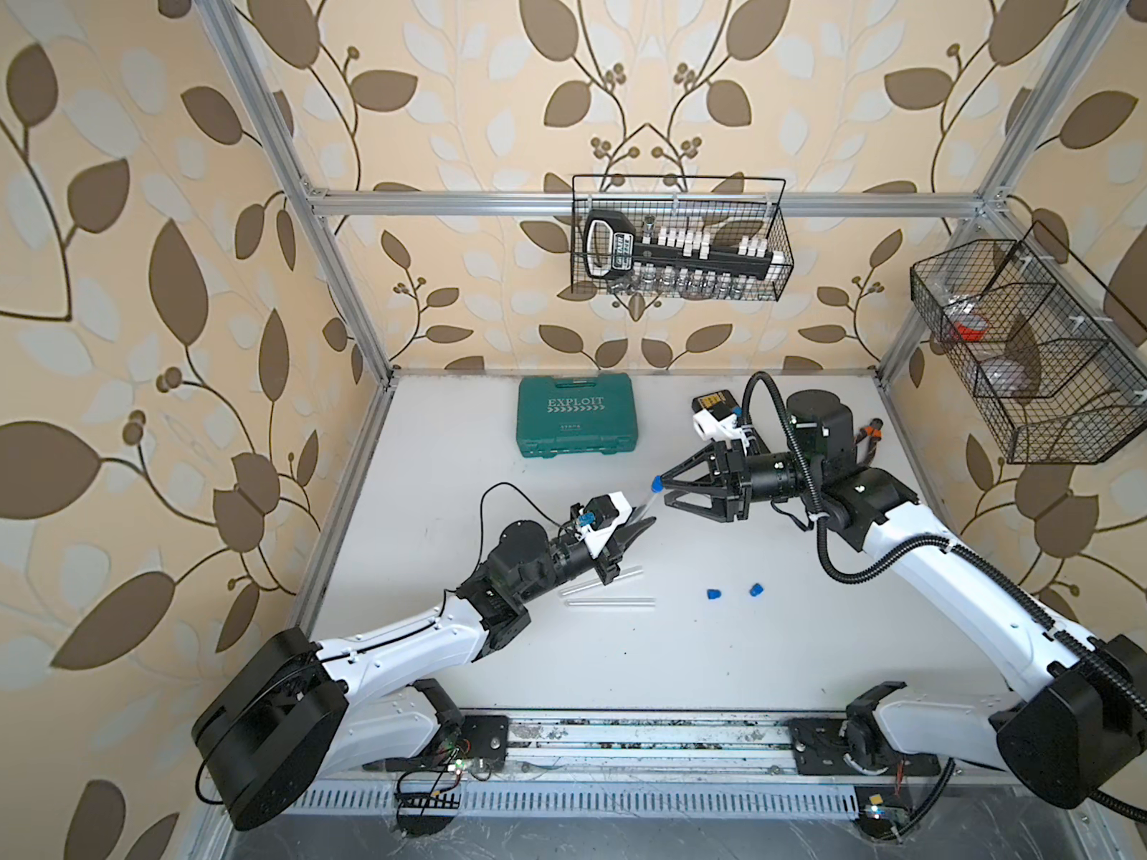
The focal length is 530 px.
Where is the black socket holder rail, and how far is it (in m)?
(611, 249), 0.863 m
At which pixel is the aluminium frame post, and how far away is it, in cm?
(336, 252), 102.0 cm
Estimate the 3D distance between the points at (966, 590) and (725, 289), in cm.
58.0
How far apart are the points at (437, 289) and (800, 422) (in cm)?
80.3
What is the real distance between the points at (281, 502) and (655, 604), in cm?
65.7
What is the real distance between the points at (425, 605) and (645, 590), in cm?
42.9
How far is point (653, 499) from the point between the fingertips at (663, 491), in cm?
1.8
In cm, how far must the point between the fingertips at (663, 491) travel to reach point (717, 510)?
7.2
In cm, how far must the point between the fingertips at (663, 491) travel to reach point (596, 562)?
12.7
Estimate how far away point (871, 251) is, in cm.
102.4
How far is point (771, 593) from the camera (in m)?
0.90
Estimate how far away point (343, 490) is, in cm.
109.0
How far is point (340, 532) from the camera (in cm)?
99.0
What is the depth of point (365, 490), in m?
1.05
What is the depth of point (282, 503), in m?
0.90
